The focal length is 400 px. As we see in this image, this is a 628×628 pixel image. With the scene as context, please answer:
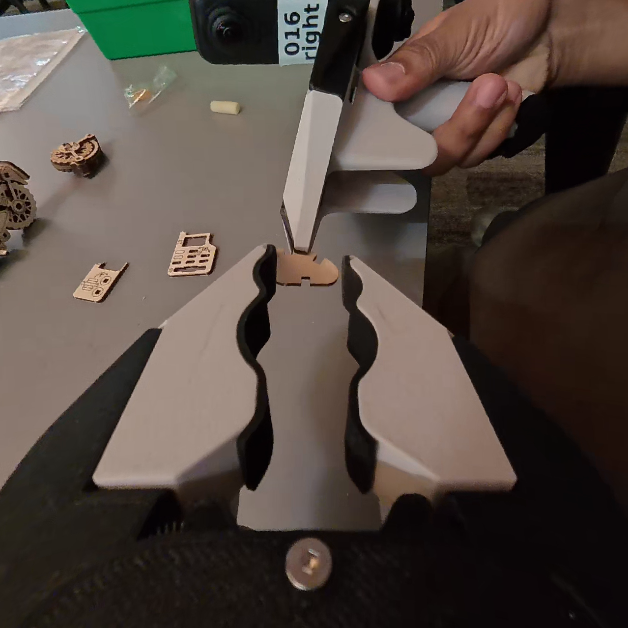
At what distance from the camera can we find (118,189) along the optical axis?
0.308 m

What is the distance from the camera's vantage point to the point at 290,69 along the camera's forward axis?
0.372m

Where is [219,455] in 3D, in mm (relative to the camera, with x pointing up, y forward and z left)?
(-24, 69, 16)

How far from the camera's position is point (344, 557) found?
5.3 cm

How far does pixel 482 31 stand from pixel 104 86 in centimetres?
40.1

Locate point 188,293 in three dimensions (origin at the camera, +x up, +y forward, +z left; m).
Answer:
(0.014, 0.240, 0.076)

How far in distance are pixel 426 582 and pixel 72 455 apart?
0.058 m

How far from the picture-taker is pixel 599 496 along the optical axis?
63 mm

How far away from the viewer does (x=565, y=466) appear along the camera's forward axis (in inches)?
2.65

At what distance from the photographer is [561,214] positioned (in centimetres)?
21.3

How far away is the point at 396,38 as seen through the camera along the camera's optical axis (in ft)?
0.770

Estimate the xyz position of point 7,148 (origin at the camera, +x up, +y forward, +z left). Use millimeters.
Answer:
(160, 374, 296)

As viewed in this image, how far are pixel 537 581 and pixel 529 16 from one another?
245mm

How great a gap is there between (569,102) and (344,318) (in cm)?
23.3

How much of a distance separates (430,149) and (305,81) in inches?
9.59

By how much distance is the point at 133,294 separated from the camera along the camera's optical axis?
0.807 feet

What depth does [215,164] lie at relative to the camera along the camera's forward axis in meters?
0.306

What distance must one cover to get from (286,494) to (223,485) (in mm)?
111
